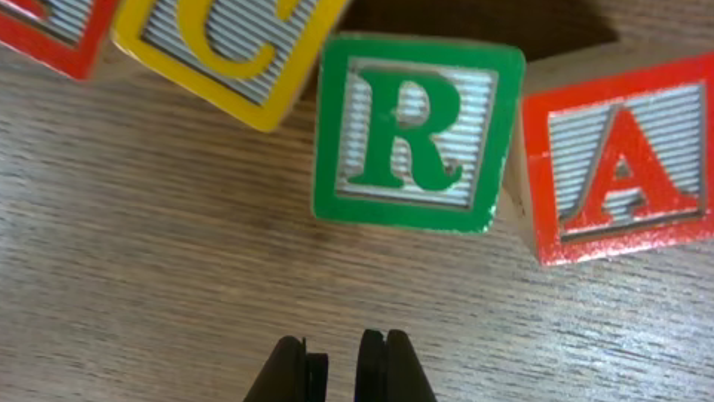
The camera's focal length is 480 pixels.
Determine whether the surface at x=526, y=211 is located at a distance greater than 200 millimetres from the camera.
nope

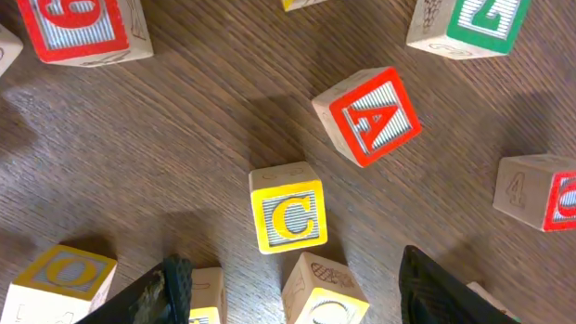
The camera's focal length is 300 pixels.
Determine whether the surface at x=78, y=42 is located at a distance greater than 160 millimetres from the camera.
nope

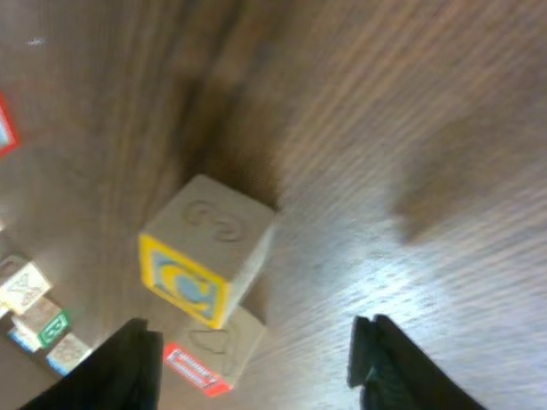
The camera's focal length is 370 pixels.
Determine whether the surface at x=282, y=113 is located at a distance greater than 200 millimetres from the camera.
nope

